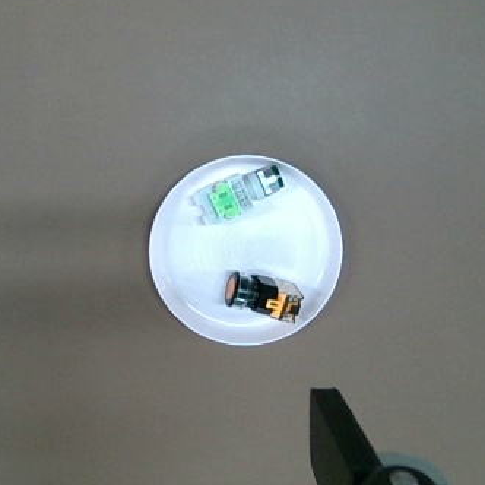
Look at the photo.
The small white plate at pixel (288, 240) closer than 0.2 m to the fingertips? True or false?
False
